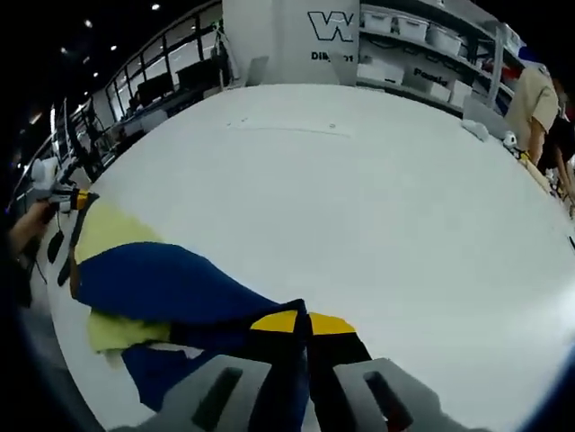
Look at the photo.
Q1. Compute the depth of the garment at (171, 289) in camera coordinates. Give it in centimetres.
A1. 11.7 centimetres

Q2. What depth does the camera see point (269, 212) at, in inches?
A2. 7.3 inches

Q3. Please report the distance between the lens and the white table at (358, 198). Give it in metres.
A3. 0.192 metres

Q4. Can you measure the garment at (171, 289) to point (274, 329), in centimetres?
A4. 9.4 centimetres

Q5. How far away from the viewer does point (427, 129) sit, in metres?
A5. 0.352 metres

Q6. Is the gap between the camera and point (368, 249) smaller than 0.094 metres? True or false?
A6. false

